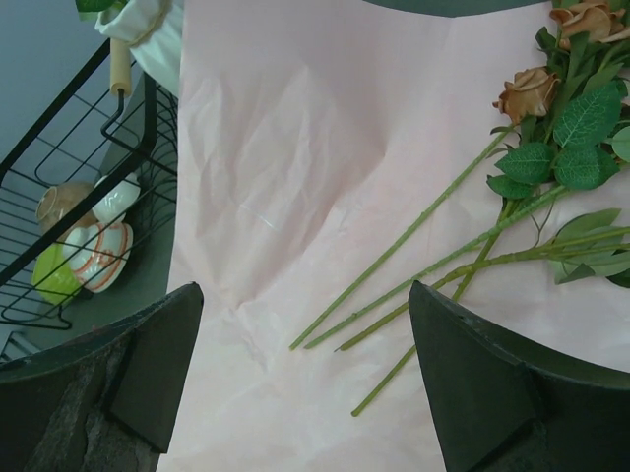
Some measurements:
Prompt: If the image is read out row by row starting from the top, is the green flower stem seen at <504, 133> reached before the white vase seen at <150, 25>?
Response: no

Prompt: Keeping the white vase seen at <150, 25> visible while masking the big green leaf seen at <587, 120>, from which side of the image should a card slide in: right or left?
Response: right

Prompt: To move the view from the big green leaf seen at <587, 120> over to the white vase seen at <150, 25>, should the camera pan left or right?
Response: left

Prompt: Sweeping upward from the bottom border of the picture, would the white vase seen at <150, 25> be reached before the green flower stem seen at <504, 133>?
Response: no

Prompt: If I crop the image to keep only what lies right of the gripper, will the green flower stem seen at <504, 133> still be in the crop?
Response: yes

